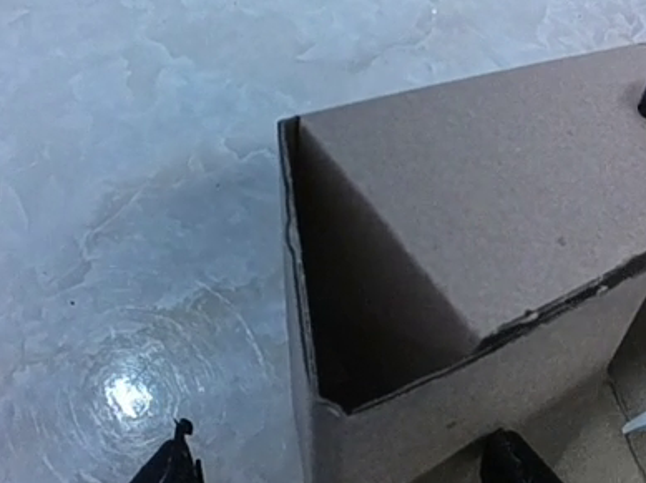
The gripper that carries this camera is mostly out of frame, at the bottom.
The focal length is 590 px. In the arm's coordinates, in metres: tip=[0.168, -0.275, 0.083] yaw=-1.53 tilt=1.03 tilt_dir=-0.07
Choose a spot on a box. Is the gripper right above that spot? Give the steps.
Box: at (477, 223)
Spot straight below the gripper: (291, 481)
Error right in the picture ≈ 0.015 m
Error up in the picture ≈ 0.032 m
Picture right, in the arm's axes = (cos(yaw), sin(yaw)) = (cos(-1.53), sin(-1.53)) = (0.041, -0.999)
Picture up, in the arm's axes = (-sin(yaw), cos(yaw)) = (0.999, 0.041)
Move = error right · picture right + error up · picture up = 0.015 · (0.041, -0.999) + 0.032 · (0.999, 0.041) = (0.033, -0.014) m
Goal = tip + move = (0.168, -0.275) + (0.033, -0.014) = (0.201, -0.289) m
Distance to move = √(0.033² + (-0.014)²) = 0.036 m
Lined up (within 0.02 m)? 0.036 ≥ 0.02, so no
